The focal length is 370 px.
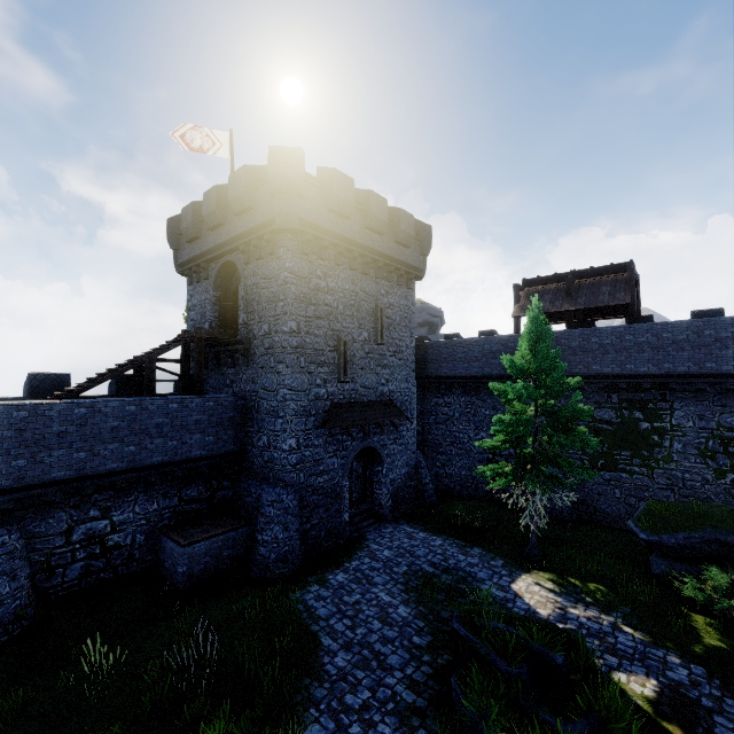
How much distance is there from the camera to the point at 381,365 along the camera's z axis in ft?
65.9

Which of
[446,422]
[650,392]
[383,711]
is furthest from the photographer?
[446,422]

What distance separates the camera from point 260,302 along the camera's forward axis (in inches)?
656

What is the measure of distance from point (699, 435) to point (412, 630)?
16451 millimetres

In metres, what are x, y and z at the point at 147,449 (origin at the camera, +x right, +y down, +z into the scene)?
(-8.41, 3.14, 14.05)

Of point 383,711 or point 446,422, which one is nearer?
point 383,711

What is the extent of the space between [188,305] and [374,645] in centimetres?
1929

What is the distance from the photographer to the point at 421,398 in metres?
27.4

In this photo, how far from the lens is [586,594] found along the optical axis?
40.8ft

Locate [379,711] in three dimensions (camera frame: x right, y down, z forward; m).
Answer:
(0.26, 7.54, 8.03)

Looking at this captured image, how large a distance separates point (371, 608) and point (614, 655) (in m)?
6.70

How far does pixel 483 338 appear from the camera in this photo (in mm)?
23922

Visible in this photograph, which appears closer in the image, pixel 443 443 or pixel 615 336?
pixel 615 336

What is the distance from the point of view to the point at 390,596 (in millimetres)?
12461

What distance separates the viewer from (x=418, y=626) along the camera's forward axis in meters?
11.0

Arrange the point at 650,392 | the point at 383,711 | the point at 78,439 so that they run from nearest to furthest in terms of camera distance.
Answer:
1. the point at 383,711
2. the point at 78,439
3. the point at 650,392

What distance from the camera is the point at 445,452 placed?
85.5 ft

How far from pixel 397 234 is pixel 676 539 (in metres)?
18.0

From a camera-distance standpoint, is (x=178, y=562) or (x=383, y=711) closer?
(x=383, y=711)

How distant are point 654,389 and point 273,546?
19504 millimetres

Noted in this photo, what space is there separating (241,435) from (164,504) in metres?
4.00

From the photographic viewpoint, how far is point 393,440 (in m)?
20.8

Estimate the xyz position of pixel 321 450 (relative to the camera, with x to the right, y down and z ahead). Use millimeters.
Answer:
(-2054, 3770, 16641)
